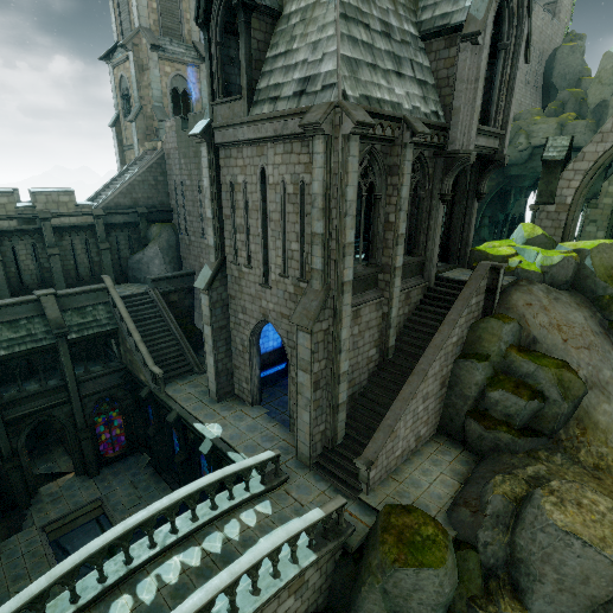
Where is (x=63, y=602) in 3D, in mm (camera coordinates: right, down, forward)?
(-6133, 7478, 9221)

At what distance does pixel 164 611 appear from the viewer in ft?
30.2

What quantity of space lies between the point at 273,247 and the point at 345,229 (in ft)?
12.6

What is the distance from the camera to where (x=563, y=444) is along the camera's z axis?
1453 cm

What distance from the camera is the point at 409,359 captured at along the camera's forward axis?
626 inches

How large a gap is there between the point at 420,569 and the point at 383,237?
11.0m

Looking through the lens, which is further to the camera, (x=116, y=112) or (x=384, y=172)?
(x=116, y=112)

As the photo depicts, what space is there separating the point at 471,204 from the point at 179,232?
19042mm

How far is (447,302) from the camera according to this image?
17190 millimetres

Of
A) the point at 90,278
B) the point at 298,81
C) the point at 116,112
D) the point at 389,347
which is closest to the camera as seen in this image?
the point at 298,81

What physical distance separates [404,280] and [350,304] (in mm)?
4805

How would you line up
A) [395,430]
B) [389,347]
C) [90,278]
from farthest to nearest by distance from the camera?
[90,278] > [389,347] > [395,430]

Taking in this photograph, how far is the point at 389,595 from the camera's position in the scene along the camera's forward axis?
10.6 meters

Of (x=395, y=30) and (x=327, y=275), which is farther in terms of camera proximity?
(x=395, y=30)

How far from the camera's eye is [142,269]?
26.4 metres

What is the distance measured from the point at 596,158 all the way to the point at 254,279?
1825 centimetres

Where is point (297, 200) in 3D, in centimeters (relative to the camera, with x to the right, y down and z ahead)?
(-35, -373, 1360)

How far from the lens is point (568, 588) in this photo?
9802 mm

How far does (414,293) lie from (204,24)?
13597mm

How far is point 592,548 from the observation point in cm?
937

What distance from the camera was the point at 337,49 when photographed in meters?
11.8

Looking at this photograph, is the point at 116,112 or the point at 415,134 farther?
the point at 116,112

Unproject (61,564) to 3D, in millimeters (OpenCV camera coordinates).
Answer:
(-6011, 6330, 8981)
